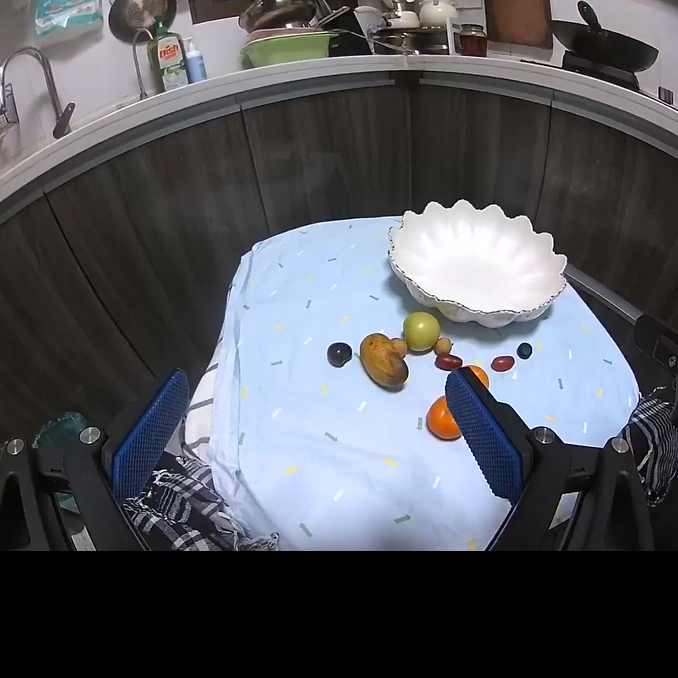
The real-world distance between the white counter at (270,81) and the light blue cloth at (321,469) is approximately 61.1 cm.
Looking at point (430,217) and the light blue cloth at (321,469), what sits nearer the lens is the light blue cloth at (321,469).
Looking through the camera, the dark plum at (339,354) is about 36.9 cm away.
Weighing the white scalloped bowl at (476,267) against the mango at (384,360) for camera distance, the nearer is the mango.
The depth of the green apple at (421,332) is 36.4 cm.
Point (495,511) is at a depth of 20.8 cm.
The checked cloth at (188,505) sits 19.6 cm from the camera.
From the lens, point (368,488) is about 25.0 cm away.
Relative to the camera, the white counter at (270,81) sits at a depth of 49.5 cm.
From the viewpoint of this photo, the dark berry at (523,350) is 34.6 cm away.
